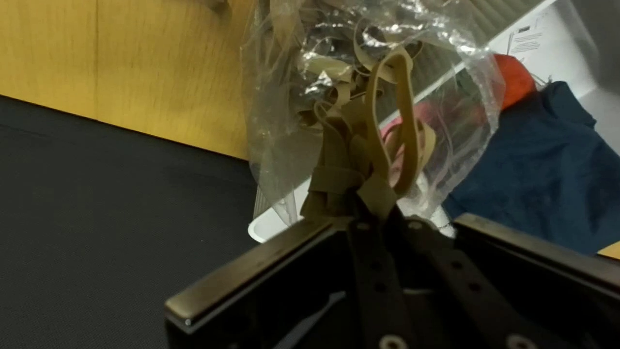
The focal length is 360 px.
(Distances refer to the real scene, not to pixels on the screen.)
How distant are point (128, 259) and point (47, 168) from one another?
0.154m

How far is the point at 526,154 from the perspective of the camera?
36.7cm

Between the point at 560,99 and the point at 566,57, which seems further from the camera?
the point at 566,57

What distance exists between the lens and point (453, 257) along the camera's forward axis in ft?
0.334

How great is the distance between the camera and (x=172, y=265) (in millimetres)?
433

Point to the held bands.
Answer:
[334,180]

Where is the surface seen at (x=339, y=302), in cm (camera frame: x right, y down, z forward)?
(0.8, 3.4, 9.3)

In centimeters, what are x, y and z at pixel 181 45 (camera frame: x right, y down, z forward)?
(-13.6, -13.9, 38.1)

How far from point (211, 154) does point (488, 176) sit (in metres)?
0.355

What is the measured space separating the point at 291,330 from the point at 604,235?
1.324ft

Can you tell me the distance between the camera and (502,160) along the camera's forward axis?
37.5 centimetres

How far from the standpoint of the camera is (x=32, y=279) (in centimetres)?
37.4

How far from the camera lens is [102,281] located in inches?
15.70

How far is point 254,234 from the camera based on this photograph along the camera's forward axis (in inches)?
14.36

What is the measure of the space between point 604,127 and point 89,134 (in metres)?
0.654

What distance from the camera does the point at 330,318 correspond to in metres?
0.087

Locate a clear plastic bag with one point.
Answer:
(271, 121)

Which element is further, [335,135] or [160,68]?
[160,68]

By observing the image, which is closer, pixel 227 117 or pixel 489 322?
pixel 489 322
